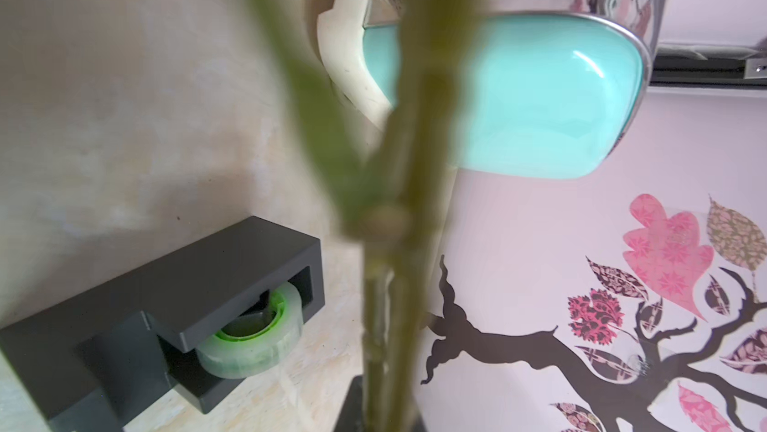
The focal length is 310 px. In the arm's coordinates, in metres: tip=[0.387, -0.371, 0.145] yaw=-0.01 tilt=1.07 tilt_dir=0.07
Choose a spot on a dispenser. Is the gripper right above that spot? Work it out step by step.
Dispenser: pixel (161, 337)
Spot straight below the gripper: (226, 317)
Gap right in the image ≈ -0.015 m
Gap up in the image ≈ -0.006 m
Image right, in the arm's axes = (cos(yaw), sin(yaw)) = (cos(-0.01), sin(-0.01)) = (1.000, -0.010)
Image up, in the arm's axes = (-sin(yaw), cos(yaw)) = (0.010, 1.000)
Move = gap right * image right + gap up * image up = -0.015 * (1.000, -0.010) + (-0.006) * (0.010, 1.000) = (-0.015, -0.006) m
Goal = tip + move = (0.387, -0.371) + (-0.015, -0.006) = (0.372, -0.377) m
Length of the move = sqrt((-0.015)^2 + (-0.006)^2) = 0.016 m
Lined up (within 0.02 m)? 0.016 < 0.02, so yes
